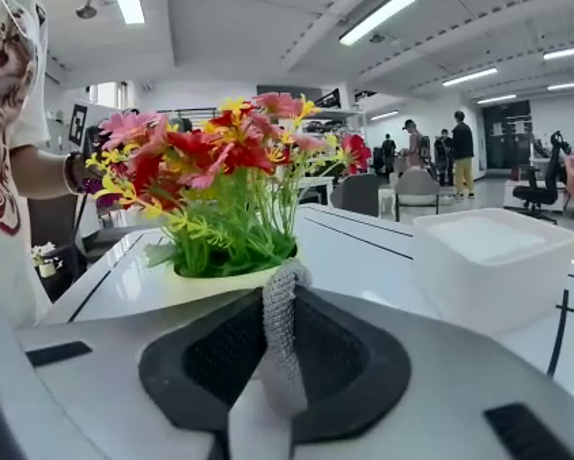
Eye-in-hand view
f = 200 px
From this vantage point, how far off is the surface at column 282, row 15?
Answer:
1764 mm.
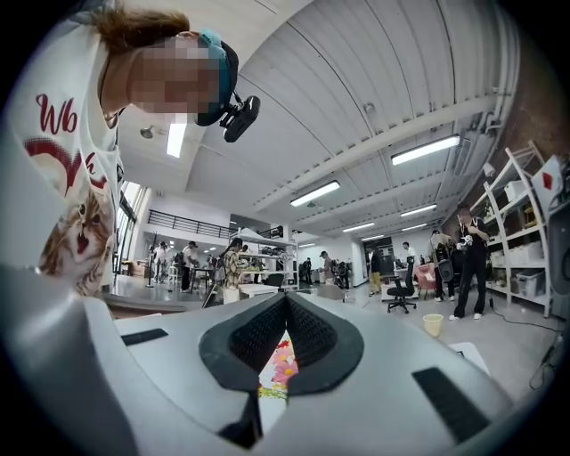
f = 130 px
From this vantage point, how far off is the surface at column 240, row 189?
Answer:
3189 mm.
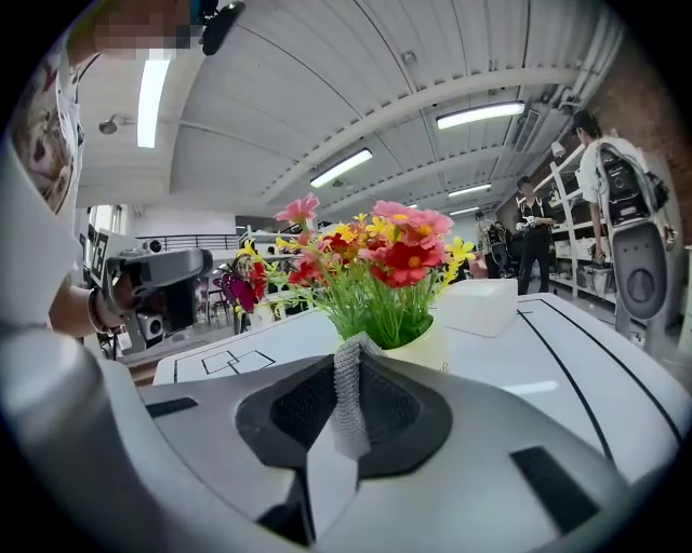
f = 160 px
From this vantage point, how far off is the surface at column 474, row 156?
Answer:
2470 mm.
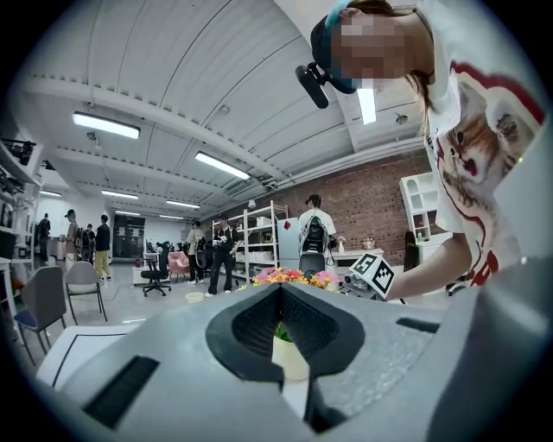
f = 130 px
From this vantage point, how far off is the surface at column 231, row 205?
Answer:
5132 mm.
